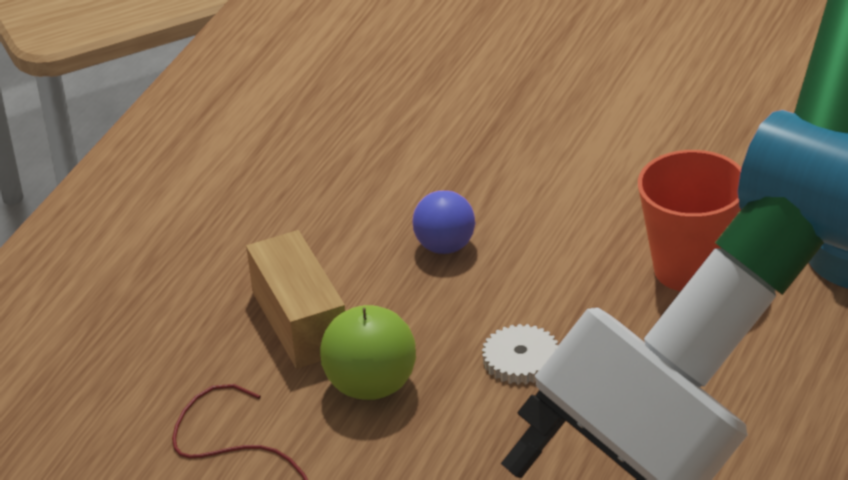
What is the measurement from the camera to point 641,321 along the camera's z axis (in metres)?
1.759

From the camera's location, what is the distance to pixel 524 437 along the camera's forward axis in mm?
1476

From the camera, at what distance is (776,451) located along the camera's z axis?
5.385ft

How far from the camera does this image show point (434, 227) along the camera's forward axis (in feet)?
5.924

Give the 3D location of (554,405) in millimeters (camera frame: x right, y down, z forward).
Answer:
(83, 105, 1472)

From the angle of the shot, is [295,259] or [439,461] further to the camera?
[295,259]

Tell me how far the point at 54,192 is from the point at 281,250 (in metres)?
0.256

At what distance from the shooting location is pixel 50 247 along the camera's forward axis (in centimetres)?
187.4

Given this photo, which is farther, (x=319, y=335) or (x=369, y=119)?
(x=369, y=119)

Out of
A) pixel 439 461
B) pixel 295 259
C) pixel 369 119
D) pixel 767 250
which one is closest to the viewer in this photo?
pixel 767 250

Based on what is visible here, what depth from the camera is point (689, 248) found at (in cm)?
174.6

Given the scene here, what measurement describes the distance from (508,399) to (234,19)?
0.579 metres

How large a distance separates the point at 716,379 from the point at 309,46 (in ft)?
1.852

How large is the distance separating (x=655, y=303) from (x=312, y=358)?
10.48 inches

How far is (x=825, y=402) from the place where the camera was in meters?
1.678

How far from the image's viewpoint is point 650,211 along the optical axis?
68.57 inches

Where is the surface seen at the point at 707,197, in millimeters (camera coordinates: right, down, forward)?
(220, -33, 1798)
